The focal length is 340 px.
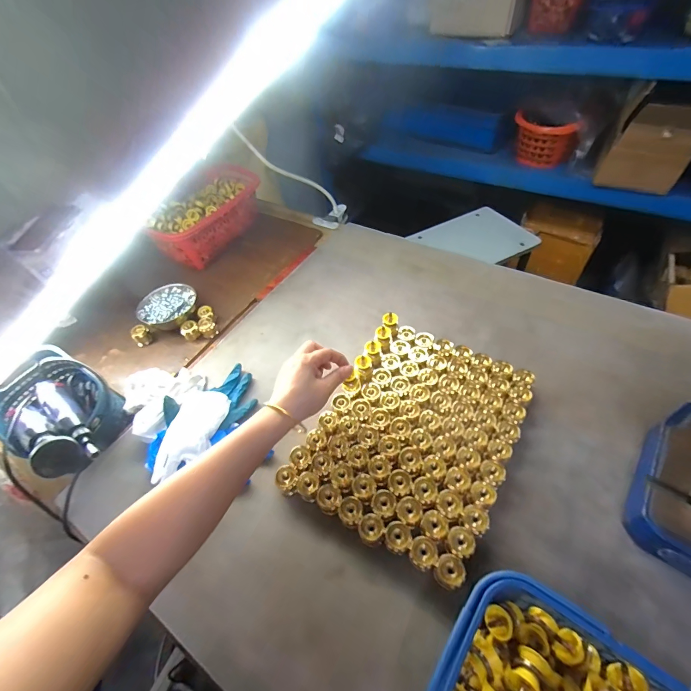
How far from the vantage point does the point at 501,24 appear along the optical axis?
0.876 meters

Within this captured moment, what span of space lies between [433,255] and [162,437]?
0.606m

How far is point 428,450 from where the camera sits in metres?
0.463

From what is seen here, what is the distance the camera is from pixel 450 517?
1.344 ft

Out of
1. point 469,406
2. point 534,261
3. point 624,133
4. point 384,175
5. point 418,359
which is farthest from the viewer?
point 384,175

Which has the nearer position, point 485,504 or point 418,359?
point 485,504

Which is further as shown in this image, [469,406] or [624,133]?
[624,133]

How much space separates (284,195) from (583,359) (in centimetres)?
108.2

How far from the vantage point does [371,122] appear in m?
1.167

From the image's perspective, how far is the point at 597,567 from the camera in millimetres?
380

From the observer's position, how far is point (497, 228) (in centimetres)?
103.4

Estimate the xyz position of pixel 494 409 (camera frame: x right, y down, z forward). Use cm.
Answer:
(21.3, 9.1, 49.2)

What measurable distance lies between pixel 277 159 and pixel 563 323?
1.018 meters

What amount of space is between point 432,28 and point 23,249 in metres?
1.165

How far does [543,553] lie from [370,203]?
127.6 cm

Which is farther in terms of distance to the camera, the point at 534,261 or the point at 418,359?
the point at 534,261

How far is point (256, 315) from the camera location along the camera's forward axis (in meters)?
0.673

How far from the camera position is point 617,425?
478 mm

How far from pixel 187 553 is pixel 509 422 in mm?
419

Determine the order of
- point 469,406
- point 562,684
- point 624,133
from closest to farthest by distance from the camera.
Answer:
point 562,684
point 469,406
point 624,133

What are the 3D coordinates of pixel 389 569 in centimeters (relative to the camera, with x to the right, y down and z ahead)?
(5.2, 26.5, 40.7)

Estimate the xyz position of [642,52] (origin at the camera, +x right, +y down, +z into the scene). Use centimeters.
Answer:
(67.6, -66.6, 78.1)

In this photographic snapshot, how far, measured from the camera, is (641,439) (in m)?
0.459
